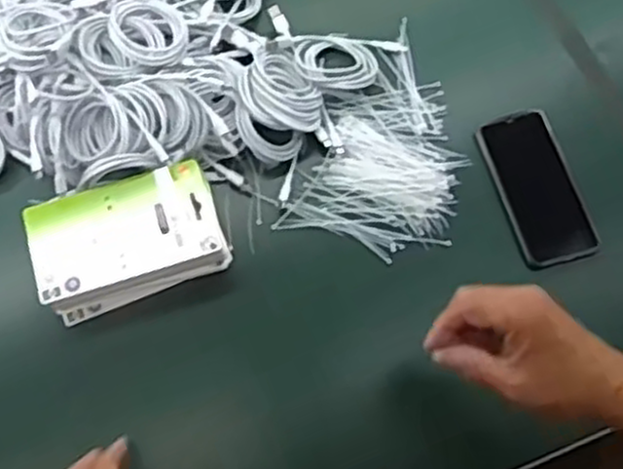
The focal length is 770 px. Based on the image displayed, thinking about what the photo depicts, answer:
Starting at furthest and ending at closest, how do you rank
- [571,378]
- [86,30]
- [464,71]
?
[464,71] > [86,30] > [571,378]

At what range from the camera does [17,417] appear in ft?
2.747

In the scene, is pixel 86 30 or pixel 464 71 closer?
pixel 86 30

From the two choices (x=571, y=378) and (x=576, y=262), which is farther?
(x=576, y=262)

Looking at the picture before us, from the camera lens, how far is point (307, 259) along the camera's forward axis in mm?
815

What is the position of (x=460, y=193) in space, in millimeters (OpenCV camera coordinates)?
(151, -44, 801)

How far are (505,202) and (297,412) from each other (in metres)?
0.311

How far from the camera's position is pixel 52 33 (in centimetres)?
79.3

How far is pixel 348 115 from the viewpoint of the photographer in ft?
2.736

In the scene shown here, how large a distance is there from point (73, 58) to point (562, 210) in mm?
524

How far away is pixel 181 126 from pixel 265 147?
9.2 cm

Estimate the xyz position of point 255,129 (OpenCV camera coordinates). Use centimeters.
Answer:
(-5.9, -11.1, 79.5)

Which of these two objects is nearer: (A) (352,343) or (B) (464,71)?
(A) (352,343)

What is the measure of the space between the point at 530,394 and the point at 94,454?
391mm

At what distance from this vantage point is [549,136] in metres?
0.827

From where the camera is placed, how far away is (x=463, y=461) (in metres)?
0.820

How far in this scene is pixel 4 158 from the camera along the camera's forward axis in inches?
31.67

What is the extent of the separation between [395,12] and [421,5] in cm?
3.3

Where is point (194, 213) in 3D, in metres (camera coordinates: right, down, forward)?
(-0.116, -0.022, 0.752)

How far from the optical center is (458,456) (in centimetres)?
82.1

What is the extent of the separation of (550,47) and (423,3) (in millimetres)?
173

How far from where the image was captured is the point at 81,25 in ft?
2.564

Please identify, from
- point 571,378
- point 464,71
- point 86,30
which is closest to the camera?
point 571,378
